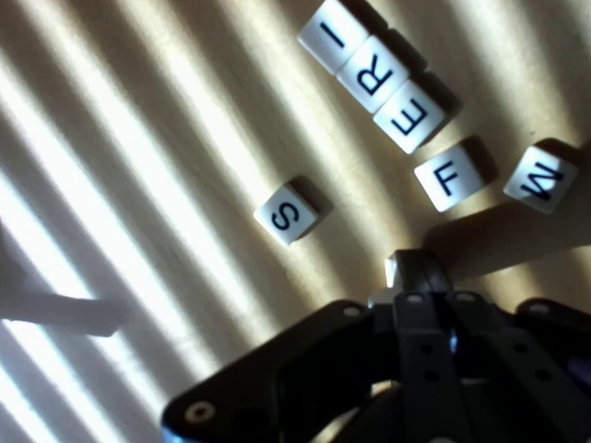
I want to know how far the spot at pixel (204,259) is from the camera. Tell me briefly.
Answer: Its depth is about 19.2 cm.
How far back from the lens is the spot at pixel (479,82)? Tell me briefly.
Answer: The depth is 14.9 cm.
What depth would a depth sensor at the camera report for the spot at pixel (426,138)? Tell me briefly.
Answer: The depth is 15.7 cm.
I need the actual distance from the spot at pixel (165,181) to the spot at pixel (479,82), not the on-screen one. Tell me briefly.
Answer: About 12.4 cm apart.
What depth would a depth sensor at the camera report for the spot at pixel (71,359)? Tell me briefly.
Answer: About 22.3 cm.
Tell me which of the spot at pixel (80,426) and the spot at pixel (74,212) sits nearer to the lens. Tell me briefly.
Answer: That would be the spot at pixel (74,212).
